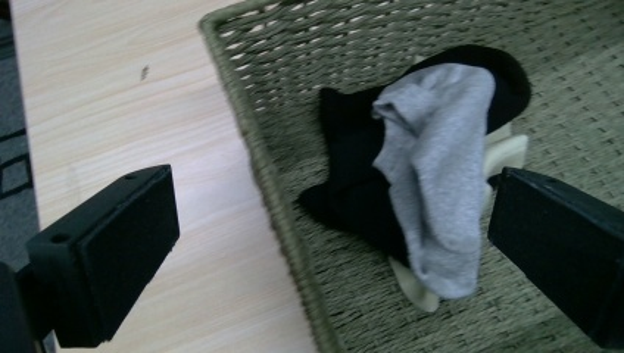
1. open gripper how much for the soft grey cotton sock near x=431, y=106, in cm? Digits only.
6
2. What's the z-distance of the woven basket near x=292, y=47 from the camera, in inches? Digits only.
8
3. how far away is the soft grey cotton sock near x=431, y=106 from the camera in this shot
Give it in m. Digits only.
0.21
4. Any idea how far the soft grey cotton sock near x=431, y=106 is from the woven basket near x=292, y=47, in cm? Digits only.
10
